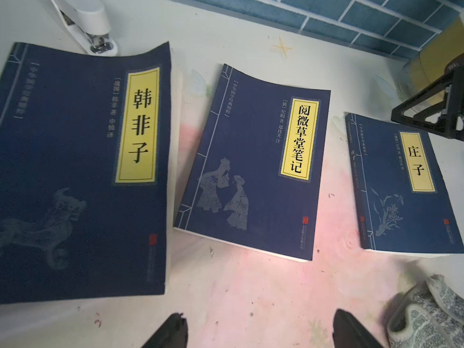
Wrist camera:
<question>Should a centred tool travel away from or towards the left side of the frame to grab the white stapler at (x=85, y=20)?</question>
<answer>Towards</answer>
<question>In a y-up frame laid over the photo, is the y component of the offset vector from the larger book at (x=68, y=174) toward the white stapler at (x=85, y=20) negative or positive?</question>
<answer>Positive</answer>
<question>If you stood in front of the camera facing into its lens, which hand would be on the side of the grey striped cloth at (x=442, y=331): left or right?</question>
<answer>Left</answer>
